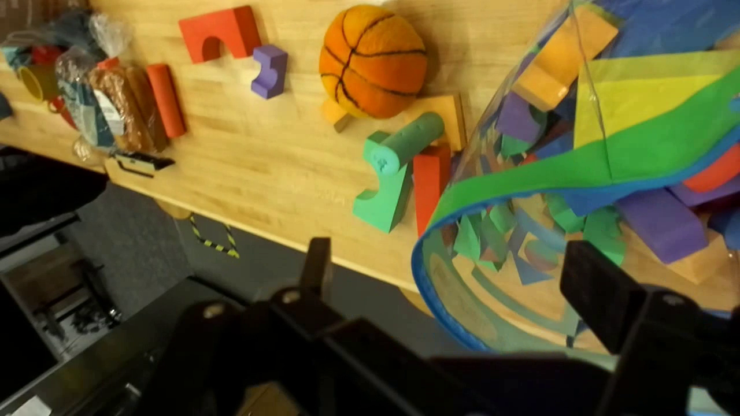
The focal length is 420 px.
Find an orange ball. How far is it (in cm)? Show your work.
Location: (373, 51)
Opposite edges: (322, 49), (424, 76)
Span in the image = √((424 − 322)² + (76 − 49)²) = 106 px
Real span ≈ 12.7 cm
Depth = focal length × real span / span in the image = 420 × 12.7 / 106 = 50.3 cm
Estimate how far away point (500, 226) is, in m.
0.428
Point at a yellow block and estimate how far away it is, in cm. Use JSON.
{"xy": [643, 84], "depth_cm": 30.2}
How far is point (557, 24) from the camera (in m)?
0.357
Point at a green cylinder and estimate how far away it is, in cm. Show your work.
Location: (404, 143)
Opposite edges: (398, 131), (416, 153)
Span in the image = √((416 − 398)² + (153 − 131)²) = 28 px
Real span ≈ 3.4 cm
Depth = focal length × real span / span in the image = 420 × 3.4 / 28 = 51.0 cm
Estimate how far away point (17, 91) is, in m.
1.383
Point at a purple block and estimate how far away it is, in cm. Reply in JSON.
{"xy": [659, 217], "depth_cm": 36.3}
